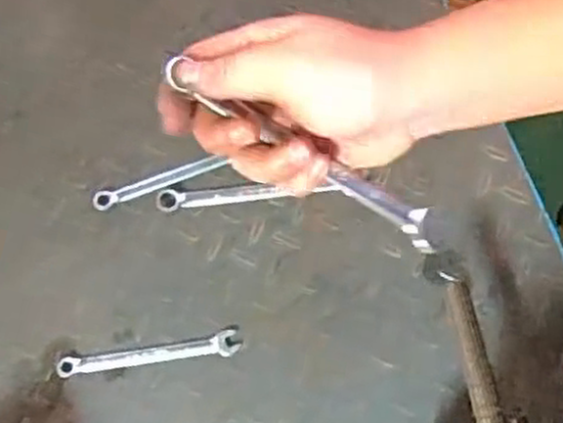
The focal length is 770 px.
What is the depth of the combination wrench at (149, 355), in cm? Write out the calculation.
Edge pixels: (54, 371), (242, 340)
True size across the line of sight: about 15.6 cm
Size in the image = sqrt((242 - 54)^2 + (371 - 340)^2) = 191 px
Distance from the camera = focal length * true size / size in the image = 770 * 15.6 / 191 = 62.9 cm
